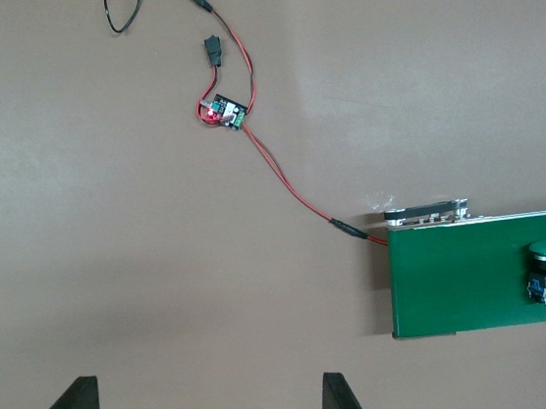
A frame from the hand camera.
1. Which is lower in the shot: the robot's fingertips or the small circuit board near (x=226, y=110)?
In the shot, the robot's fingertips appear lower than the small circuit board near (x=226, y=110).
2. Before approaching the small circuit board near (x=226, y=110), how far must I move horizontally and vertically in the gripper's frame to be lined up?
Aligning the claw with the small circuit board near (x=226, y=110) in the gripper's own frame takes 0.2 in left and 8.3 in up.
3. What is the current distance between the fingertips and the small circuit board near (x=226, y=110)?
Around 17.4 in to the small circuit board near (x=226, y=110).
